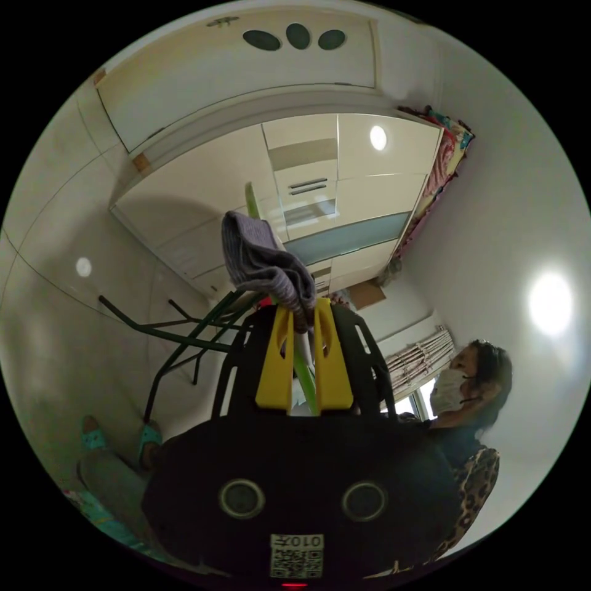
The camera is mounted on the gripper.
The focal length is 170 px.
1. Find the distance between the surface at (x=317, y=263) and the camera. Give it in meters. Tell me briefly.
The surface at (x=317, y=263) is at a depth of 2.29 meters.
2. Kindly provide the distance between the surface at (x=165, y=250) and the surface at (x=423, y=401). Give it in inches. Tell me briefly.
A string stretched from the surface at (x=165, y=250) to the surface at (x=423, y=401) would measure 188 inches.
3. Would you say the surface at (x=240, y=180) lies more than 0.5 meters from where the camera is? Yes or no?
yes
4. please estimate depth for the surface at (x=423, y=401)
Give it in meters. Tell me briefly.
Looking through the camera, the surface at (x=423, y=401) is about 2.71 meters away.
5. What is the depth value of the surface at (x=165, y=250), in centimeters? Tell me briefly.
The distance between the lens and the surface at (x=165, y=250) is 111 centimeters.
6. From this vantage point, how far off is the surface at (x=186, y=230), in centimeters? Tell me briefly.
In this image, the depth of the surface at (x=186, y=230) is roughly 105 centimeters.
